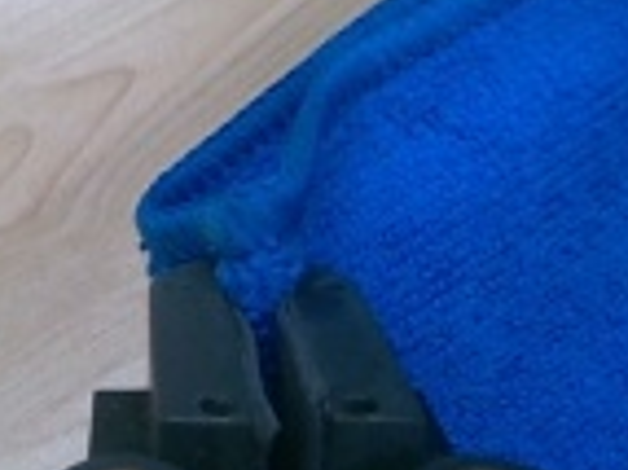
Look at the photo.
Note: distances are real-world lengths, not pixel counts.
The distance separating pixel (x=533, y=63) and pixel (x=423, y=437) is roughly 6 centimetres.
Along the camera's viewing axis, pixel (x=537, y=208) is 12 centimetres out.
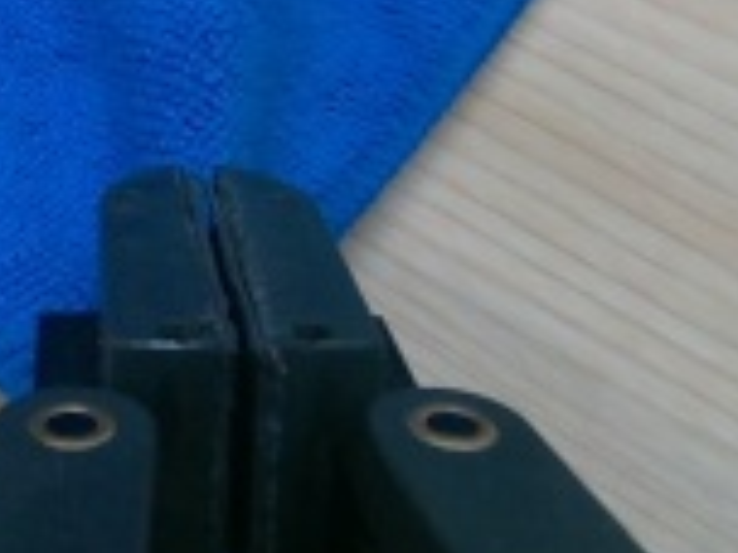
The distance separating pixel (x=240, y=448) and pixel (x=376, y=7) is roughly 9 centimetres.
Along the camera's viewing axis, pixel (x=376, y=7) is 16 centimetres out.
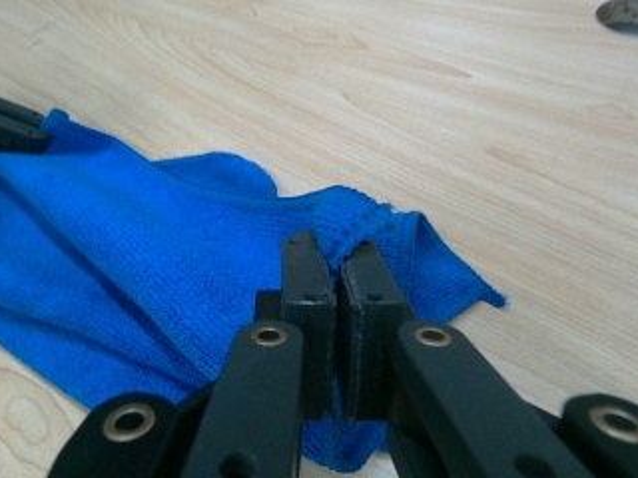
The distance separating pixel (x=96, y=421) and pixel (x=567, y=198) is roughly 21 centimetres.
Along the camera's viewing axis, pixel (x=96, y=421) is 5 centimetres out.
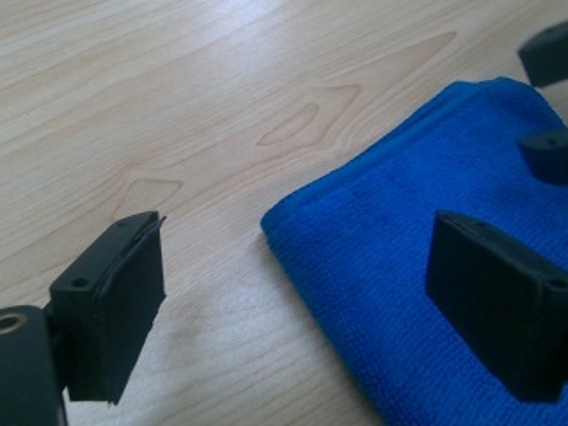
The distance separating pixel (x=139, y=169) and pixel (x=474, y=183) is roughly 14 centimetres.
Along the camera's viewing axis, pixel (x=311, y=236) is 14 centimetres out.
